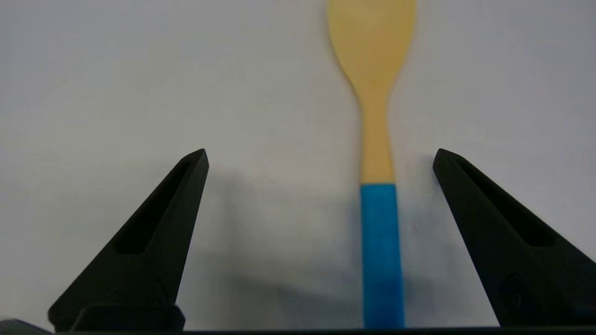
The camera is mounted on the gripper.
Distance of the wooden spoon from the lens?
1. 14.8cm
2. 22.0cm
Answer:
1. 14.8cm
